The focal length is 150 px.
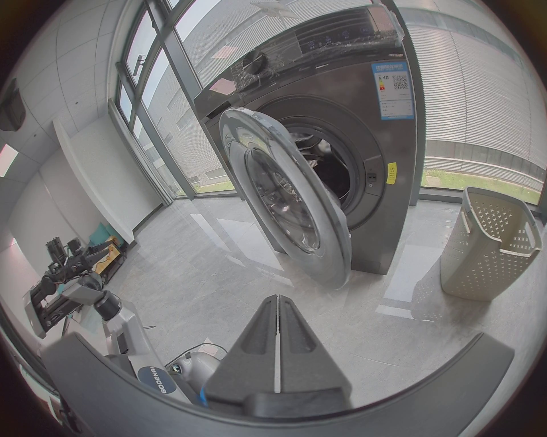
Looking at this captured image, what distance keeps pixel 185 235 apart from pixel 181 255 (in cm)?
34.1

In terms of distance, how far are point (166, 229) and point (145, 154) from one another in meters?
2.008

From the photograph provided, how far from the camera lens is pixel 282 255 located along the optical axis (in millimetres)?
833

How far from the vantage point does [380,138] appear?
241 mm

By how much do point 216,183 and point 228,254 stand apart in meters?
1.282

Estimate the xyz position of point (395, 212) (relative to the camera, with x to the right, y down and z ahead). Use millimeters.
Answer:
(322, -15, 328)

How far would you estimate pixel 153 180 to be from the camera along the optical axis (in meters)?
2.663

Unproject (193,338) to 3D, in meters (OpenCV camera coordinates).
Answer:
(-0.424, 0.640, 0.587)

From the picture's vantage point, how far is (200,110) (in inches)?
15.60

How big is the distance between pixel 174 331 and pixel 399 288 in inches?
46.95

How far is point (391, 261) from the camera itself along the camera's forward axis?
1.449 ft

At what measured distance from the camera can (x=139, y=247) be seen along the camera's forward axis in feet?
6.265

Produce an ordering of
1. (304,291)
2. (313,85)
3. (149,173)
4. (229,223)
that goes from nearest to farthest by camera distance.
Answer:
(313,85) → (304,291) → (229,223) → (149,173)

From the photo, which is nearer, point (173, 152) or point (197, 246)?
point (197, 246)

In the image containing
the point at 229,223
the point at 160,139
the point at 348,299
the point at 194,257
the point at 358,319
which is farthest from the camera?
the point at 160,139

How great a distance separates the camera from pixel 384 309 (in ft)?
1.400

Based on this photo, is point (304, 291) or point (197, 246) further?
point (197, 246)

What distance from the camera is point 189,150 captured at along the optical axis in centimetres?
172.4

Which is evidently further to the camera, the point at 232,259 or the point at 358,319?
the point at 232,259

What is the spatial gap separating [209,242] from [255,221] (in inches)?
17.51

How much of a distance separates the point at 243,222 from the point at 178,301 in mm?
801

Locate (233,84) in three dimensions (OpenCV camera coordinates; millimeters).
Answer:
(-103, -342, 292)

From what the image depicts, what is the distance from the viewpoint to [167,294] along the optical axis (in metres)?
0.905
